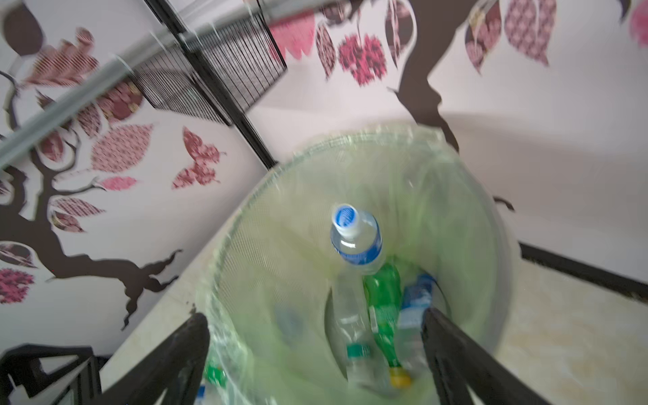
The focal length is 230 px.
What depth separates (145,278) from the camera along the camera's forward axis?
2.208ft

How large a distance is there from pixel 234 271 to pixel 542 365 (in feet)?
1.357

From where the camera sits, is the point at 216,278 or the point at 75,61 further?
the point at 75,61

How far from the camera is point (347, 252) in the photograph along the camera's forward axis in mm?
291

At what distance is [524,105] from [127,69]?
725 mm

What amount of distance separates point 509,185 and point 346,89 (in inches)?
12.00

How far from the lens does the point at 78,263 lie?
558 mm

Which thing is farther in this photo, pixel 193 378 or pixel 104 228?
pixel 104 228

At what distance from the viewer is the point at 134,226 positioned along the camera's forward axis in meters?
0.622

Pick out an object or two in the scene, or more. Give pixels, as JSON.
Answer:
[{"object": "clear blue-labelled bottle", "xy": [358, 241]}]

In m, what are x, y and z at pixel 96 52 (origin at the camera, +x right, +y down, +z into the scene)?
(-0.468, -0.281, 0.486)

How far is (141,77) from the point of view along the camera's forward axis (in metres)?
0.521

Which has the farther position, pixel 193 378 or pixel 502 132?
pixel 502 132

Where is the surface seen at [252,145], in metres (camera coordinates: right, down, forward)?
(-0.217, -0.154, 0.797)

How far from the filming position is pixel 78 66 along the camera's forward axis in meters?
0.473

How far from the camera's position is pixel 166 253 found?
0.700 m

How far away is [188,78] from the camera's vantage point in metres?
0.602

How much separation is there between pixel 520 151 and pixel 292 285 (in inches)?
14.41
